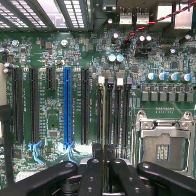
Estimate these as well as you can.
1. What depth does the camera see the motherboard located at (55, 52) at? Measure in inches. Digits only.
7.5
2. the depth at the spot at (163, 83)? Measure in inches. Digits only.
7.7
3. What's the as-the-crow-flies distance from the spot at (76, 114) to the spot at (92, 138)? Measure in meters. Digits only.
0.037
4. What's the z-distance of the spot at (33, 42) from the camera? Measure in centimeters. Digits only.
19.0
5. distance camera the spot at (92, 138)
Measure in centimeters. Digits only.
20.0
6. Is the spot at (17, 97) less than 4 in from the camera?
No
